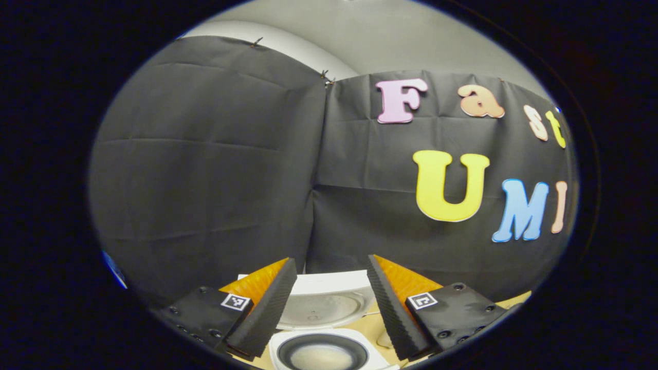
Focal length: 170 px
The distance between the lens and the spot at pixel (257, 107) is 25 inches.
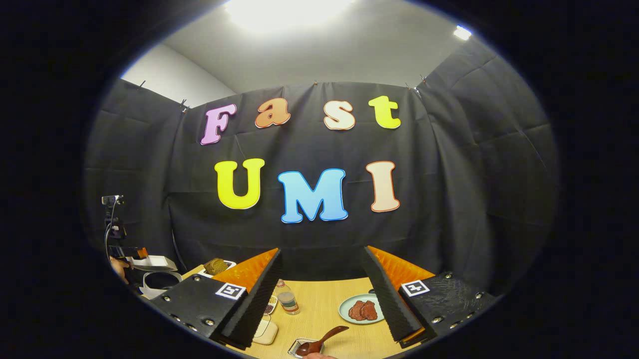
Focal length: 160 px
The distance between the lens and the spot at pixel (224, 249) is 28 inches.
